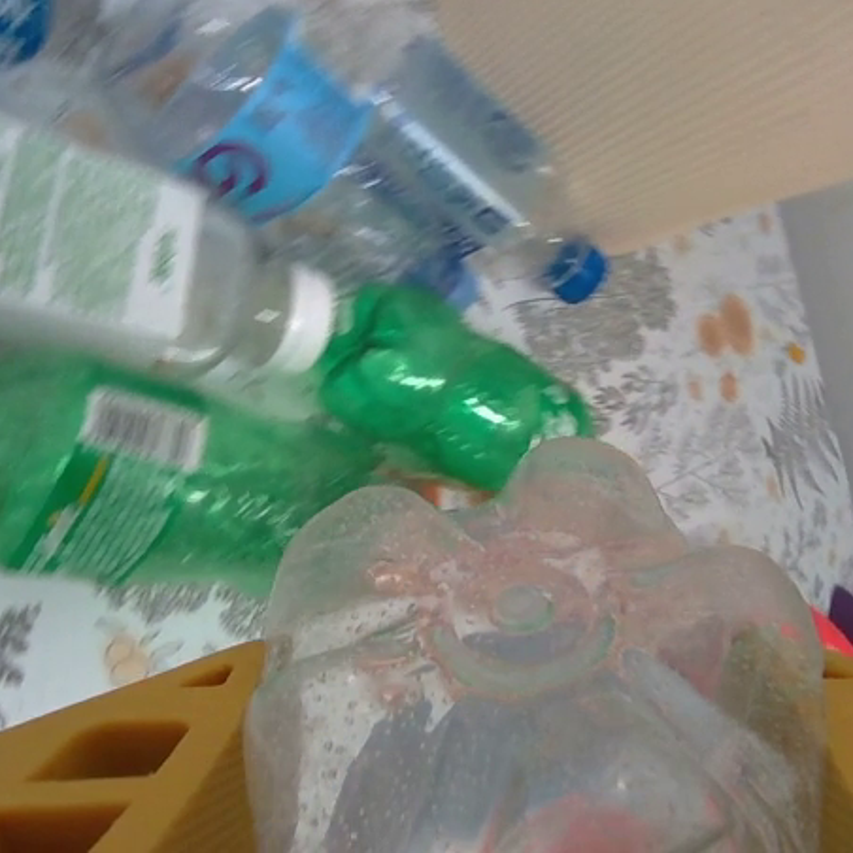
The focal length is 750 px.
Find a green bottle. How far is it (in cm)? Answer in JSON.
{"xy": [59, 465], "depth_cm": 18.2}
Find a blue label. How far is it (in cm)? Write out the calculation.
Location: (297, 131)
Edges: (206, 183), (321, 69)
Apparent size = sqrt((321 - 206)^2 + (183 - 69)^2) = 162 px
Real size ≈ 5.3 cm
Depth = focal length * real size / apparent size = 750 * 5.3 / 162 = 24.5 cm
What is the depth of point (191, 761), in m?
0.064
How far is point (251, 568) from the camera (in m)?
0.226
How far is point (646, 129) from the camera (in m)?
0.329
